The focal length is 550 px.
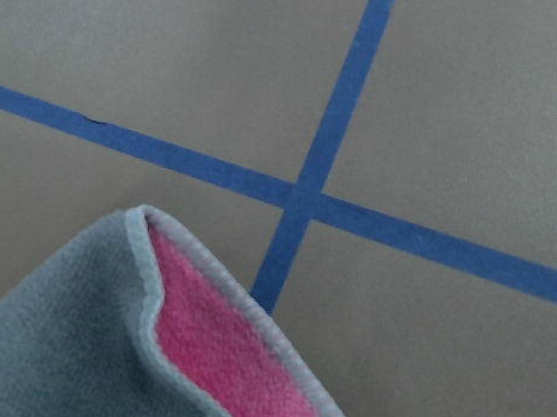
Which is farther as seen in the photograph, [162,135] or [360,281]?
[162,135]

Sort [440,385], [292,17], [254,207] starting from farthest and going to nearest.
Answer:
[292,17] > [254,207] > [440,385]

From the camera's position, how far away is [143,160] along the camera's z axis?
214mm

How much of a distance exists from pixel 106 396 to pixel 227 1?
0.16m

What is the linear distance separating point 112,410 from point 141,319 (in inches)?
1.18

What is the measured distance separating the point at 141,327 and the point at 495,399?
111 mm

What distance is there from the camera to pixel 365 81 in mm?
208

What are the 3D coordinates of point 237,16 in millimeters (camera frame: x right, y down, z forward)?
(-17, -80, 227)

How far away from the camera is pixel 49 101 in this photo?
23.1 cm

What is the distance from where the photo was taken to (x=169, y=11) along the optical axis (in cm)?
23.4

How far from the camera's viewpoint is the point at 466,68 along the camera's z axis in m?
0.20

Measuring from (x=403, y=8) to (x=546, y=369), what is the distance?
0.14 metres

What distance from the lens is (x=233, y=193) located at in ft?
0.67

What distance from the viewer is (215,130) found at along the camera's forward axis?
21.3 centimetres

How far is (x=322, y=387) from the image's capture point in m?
0.17

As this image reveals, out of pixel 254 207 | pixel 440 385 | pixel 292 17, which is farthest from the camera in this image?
pixel 292 17

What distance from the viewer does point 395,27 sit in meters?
0.21

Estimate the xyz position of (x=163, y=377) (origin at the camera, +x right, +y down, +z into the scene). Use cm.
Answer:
(-3.7, 5.4, 17.5)

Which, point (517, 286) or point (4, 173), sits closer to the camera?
point (517, 286)

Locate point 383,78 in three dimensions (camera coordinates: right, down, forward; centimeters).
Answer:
(3.9, -4.8, 20.8)

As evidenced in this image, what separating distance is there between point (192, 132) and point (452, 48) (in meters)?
0.10

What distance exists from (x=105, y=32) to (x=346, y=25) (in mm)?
104

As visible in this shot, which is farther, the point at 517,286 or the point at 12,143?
the point at 12,143
